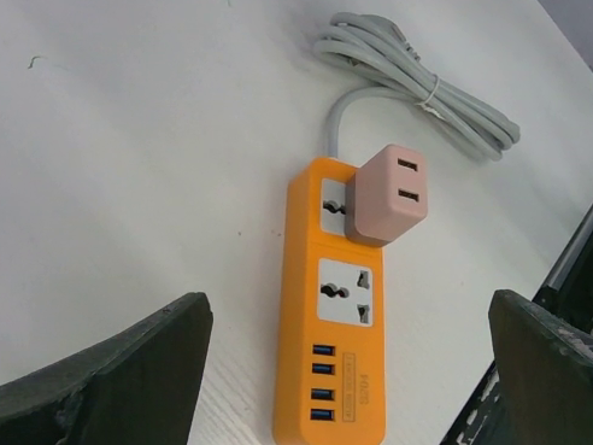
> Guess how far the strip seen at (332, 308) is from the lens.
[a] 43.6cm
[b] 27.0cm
b
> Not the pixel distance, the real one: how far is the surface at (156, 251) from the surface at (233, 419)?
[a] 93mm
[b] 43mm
a
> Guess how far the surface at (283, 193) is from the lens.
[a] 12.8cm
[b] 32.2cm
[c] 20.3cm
b
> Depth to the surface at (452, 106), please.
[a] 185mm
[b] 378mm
b
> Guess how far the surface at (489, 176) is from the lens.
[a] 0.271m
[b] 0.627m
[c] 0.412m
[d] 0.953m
c
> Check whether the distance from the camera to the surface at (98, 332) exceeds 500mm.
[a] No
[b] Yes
a
